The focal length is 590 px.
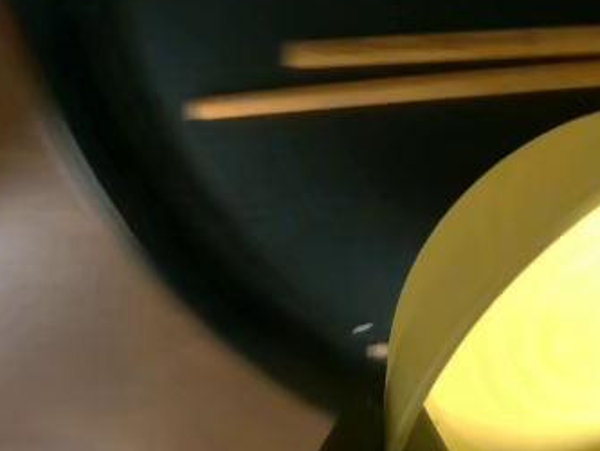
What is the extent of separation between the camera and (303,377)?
20.2 centimetres

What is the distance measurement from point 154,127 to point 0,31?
0.06m

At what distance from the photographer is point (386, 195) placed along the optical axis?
7.32 inches

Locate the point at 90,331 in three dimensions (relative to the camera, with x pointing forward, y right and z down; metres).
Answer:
(0.234, -0.077, 0.040)

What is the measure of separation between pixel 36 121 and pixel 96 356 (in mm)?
89

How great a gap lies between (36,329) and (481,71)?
0.623 feet

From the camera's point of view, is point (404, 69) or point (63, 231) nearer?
point (404, 69)

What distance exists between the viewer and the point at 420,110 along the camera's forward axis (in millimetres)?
175

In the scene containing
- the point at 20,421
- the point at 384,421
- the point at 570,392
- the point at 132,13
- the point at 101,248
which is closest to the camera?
the point at 384,421

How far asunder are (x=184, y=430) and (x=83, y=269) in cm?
7.2

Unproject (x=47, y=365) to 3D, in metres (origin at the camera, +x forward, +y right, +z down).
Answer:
(0.244, -0.097, 0.054)

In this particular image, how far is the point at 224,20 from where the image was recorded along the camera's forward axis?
18.5 cm

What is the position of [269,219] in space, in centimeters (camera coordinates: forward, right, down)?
(19.9, -0.9, -0.2)

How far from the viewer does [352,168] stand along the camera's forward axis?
187 mm

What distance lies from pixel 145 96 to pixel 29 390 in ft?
0.43

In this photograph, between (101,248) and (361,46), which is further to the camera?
(101,248)

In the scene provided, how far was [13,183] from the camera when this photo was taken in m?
0.23

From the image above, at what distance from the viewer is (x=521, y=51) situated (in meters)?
0.16

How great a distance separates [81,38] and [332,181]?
3.61 inches

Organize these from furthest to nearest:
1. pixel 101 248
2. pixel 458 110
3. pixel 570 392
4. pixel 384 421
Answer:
1. pixel 101 248
2. pixel 458 110
3. pixel 570 392
4. pixel 384 421

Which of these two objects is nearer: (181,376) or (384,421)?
(384,421)

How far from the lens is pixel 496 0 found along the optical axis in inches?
6.36

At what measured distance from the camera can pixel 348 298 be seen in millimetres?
200
